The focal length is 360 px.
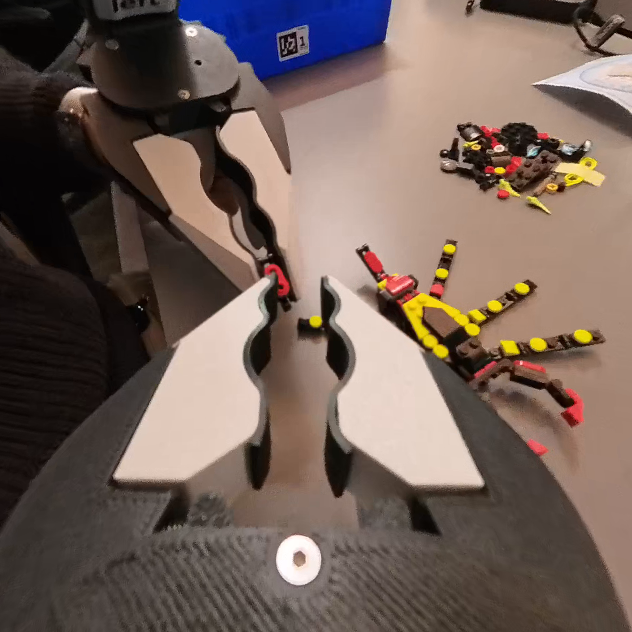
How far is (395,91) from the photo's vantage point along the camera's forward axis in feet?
1.330

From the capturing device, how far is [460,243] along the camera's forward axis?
27.5cm

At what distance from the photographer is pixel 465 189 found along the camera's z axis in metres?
0.308

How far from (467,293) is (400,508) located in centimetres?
21.4

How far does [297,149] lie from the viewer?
35.8 cm

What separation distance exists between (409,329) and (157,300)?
0.182 metres

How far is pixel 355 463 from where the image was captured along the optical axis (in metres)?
0.071

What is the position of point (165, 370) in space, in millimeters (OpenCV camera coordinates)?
(-36, 13, 86)

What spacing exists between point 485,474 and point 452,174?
12.16 inches

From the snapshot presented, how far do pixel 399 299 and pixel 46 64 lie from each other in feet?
3.527

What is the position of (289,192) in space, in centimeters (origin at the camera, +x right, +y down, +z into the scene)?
(-1.4, -6.2, 18.0)

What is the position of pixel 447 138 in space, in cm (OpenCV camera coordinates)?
(12.5, -17.1, 34.9)

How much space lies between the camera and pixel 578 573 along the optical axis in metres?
0.054

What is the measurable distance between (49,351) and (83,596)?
7.52 inches

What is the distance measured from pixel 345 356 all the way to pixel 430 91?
0.412 m

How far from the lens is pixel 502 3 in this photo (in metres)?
0.492

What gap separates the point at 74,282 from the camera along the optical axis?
24.4 centimetres

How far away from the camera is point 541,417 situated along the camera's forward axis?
20.2cm
